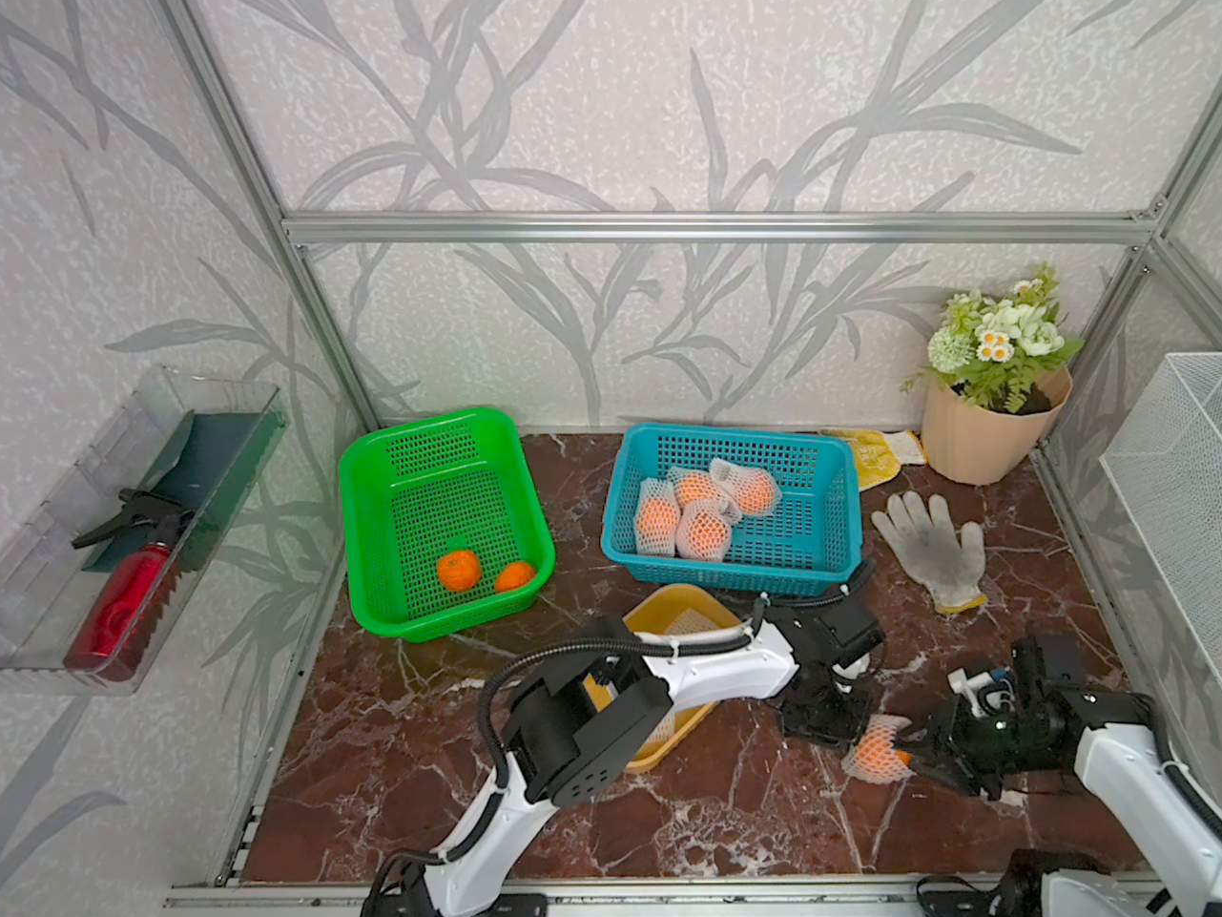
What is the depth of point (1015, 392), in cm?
89.5
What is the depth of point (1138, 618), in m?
1.037
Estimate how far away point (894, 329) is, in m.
1.124
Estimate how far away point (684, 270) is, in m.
1.036
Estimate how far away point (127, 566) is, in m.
0.624
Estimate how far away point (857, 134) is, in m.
0.893
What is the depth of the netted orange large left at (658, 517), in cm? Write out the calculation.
True span ≈ 12.5 cm
Endpoints: (658, 477), (658, 557)
Span in pixels = 557 - 477 = 80 px
Focal length ≈ 700 px
Distance from the camera = focal length · true span / span in pixels = 700 · 12.5 / 80 = 109.4 cm
